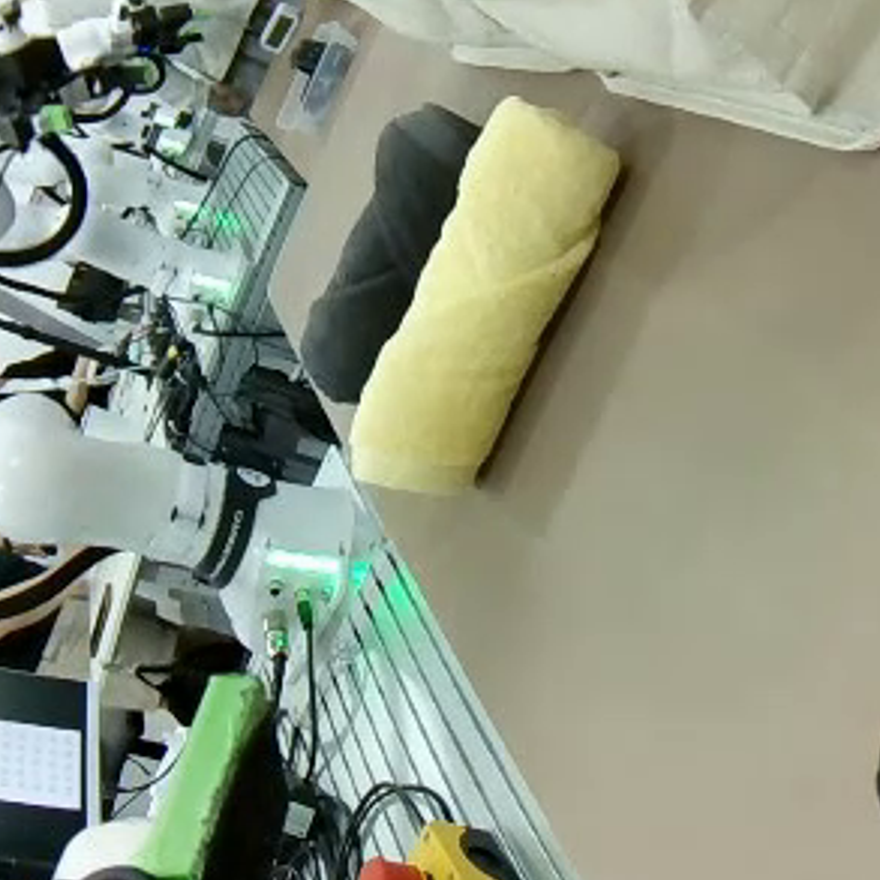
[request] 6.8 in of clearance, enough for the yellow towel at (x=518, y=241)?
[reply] Yep.
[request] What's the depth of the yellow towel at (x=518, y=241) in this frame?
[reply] That's 21.8 in.
